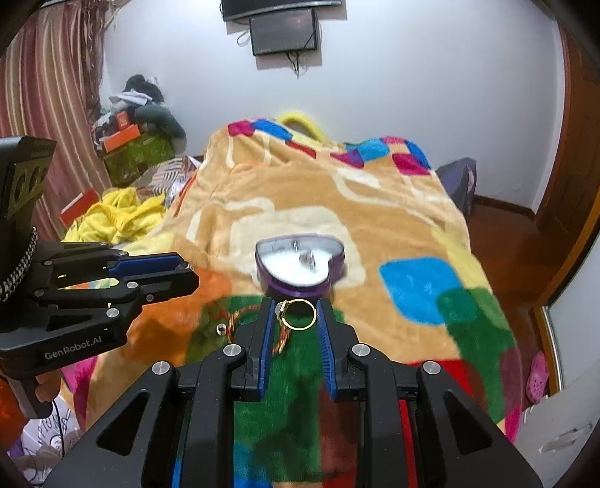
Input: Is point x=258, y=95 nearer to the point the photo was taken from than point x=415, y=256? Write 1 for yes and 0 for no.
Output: 0
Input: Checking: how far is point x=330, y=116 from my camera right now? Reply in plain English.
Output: I'd say 130.0 cm.
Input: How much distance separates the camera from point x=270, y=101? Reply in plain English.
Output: I'd say 129.8 cm.
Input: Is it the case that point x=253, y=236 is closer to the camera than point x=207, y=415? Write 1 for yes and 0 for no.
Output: 0
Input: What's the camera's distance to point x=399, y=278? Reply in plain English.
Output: Around 24.4 cm.
